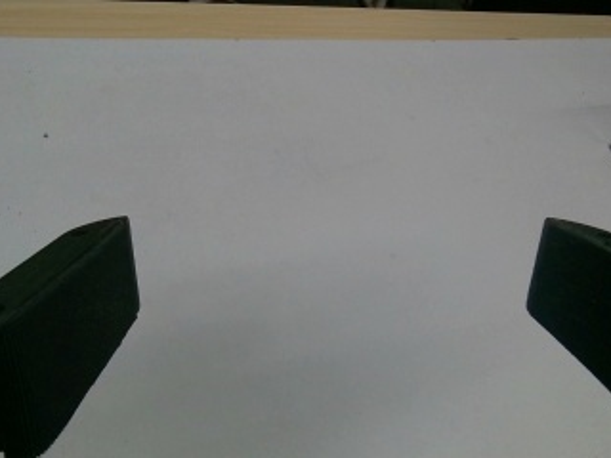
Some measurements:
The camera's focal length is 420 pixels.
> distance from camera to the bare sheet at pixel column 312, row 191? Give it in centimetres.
27.3
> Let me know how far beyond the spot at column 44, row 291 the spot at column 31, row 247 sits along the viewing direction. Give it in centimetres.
15.4
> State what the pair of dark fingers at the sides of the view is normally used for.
Gripping and holding objects.
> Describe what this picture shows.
Two dark gripper fingers reach in from the left and right over an empty, pale grey-white surface with a light wooden strip along its far edge.
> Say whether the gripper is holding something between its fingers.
No, there is nothing between the fingers.
